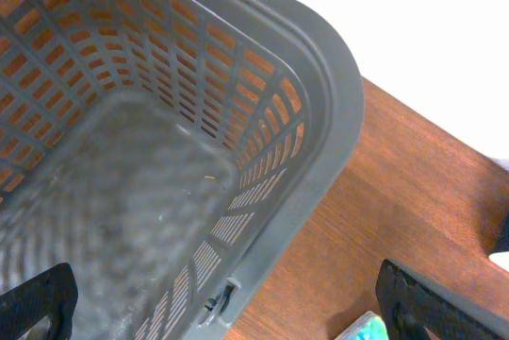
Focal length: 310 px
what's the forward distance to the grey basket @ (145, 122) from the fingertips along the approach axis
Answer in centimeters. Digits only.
35.0
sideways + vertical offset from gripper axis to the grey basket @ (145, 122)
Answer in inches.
left 4.7 and down 2.3
